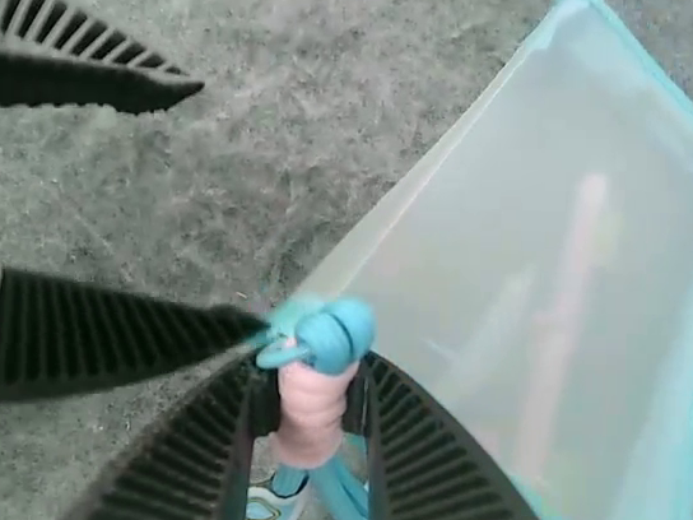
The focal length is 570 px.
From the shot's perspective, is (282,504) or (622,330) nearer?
(282,504)

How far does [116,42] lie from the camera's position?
145 millimetres

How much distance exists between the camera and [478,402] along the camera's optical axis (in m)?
0.217

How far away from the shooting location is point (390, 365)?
0.127 metres

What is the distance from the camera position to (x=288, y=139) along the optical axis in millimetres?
240

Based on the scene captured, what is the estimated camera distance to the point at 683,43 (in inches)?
11.39

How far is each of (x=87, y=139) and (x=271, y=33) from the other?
88 mm

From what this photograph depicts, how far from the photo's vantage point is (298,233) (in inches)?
9.10

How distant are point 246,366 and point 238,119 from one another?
0.461 ft

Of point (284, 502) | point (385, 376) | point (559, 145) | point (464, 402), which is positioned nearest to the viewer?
point (385, 376)

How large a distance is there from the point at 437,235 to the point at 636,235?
0.308ft

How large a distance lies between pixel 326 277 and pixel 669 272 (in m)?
0.154

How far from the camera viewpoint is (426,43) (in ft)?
0.853

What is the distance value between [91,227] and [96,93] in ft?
0.294

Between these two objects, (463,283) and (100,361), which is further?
(463,283)

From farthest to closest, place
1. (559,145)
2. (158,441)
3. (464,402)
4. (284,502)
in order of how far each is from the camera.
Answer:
(559,145) → (464,402) → (284,502) → (158,441)

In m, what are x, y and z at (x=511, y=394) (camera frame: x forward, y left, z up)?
(0.219, -0.063, -0.052)

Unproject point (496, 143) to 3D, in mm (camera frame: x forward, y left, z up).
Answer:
(255, -66, 51)

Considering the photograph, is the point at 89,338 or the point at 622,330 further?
the point at 622,330

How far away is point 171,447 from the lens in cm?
9.5

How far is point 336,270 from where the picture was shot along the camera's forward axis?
0.754 ft

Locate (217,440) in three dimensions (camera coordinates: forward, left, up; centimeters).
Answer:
(10.0, 2.3, -3.1)

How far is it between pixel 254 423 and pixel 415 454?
1.40 inches
